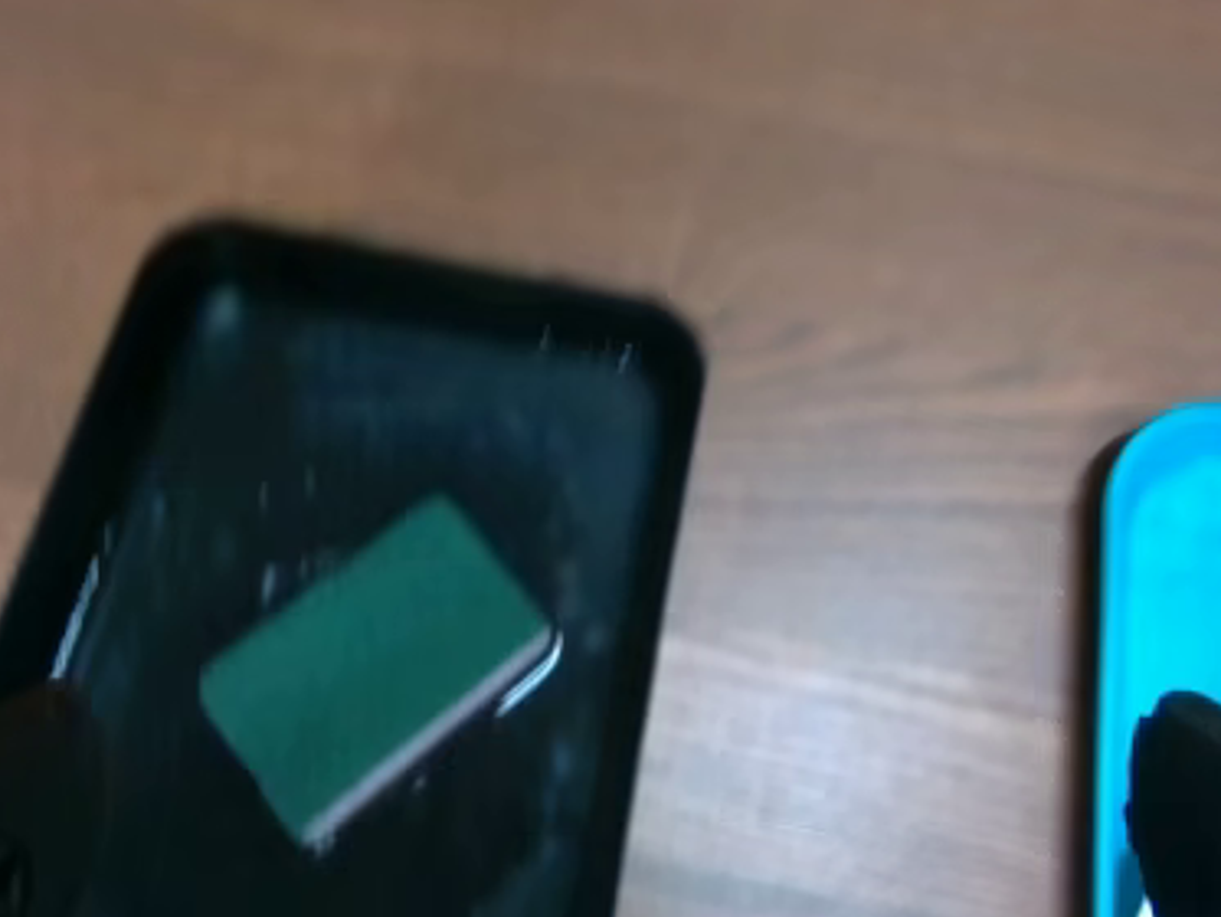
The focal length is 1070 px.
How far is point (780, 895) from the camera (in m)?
0.318
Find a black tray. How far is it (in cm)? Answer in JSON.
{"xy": [335, 381], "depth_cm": 36.5}
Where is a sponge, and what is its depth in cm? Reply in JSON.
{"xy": [342, 689], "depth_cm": 29.9}
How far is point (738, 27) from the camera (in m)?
0.442
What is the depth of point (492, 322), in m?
0.363
